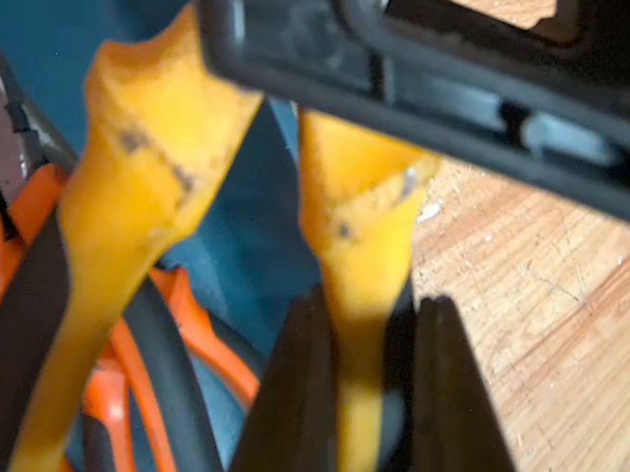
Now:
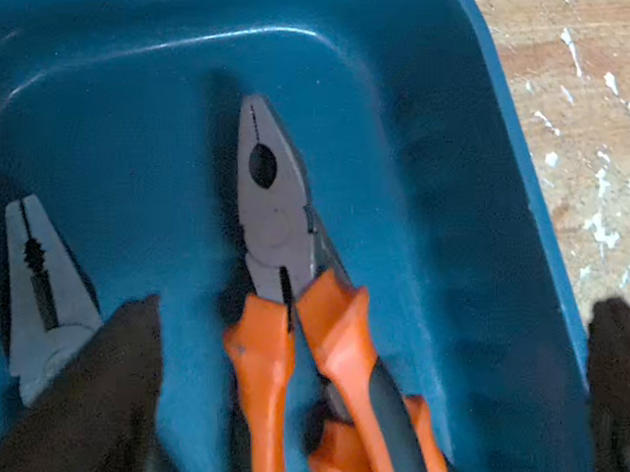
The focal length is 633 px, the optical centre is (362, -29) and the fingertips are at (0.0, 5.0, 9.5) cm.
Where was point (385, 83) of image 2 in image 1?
out of view
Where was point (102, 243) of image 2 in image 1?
out of view
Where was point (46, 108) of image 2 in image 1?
out of view
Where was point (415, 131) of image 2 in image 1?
[149, 7]
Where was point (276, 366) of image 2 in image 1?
out of view
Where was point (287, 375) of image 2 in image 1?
[7, 283]
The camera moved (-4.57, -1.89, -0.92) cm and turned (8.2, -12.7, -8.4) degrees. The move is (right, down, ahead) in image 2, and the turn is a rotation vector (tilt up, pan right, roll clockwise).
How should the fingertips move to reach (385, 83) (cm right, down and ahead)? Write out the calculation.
Match in image 1: out of view, so can't triangulate
Depth: about 23.8 cm
Right of the camera: about 0.9 cm
Down from the camera: about 3.9 cm
Offset = (right, down, depth) - fingertips = (0.9, 3.9, 23.8) - (0.0, 5.0, 9.5) = (0.9, -1.1, 14.3) cm
If I closed now, would that point be between the fingertips? no
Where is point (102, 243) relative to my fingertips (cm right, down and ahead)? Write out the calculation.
Match in image 1: out of view, so can't triangulate
Depth: about 19.1 cm
Right of the camera: about -7.9 cm
Down from the camera: about 7.7 cm
Offset = (right, down, depth) - fingertips = (-7.9, 7.7, 19.1) - (0.0, 5.0, 9.5) = (-7.9, 2.7, 9.6) cm
If I closed now, would that point be between the fingertips? no
